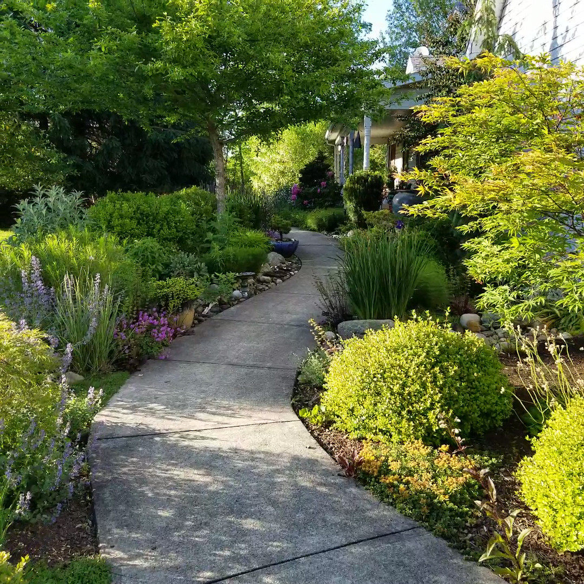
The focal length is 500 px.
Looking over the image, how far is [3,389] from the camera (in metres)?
2.58

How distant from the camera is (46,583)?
205cm

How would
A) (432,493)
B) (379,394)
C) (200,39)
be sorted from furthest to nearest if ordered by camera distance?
(200,39), (379,394), (432,493)

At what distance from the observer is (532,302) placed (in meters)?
4.27

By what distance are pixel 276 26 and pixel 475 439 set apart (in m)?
7.03

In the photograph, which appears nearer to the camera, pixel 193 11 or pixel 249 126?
pixel 193 11

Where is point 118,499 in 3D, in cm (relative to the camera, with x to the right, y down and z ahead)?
(-95, 113, 271)

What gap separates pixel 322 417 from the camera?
3646mm

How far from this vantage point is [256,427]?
354 centimetres

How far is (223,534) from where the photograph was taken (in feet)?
8.00

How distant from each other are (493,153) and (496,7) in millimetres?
5290

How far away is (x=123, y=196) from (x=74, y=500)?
5.94 meters

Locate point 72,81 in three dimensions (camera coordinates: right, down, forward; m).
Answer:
(-3.76, -3.60, 8.48)

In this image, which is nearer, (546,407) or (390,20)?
(546,407)

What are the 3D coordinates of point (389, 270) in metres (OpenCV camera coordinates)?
(1.02, -0.22, 5.16)

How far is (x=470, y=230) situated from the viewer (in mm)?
5160

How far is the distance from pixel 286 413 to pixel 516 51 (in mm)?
6614

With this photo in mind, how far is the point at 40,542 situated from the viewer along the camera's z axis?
2.36 metres

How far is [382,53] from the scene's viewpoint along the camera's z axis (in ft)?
30.6

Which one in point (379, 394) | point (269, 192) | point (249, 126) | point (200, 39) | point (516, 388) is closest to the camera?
point (379, 394)

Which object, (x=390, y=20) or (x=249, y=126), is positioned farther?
(x=390, y=20)

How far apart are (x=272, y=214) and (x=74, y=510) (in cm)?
973

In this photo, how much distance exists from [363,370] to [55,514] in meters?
1.99
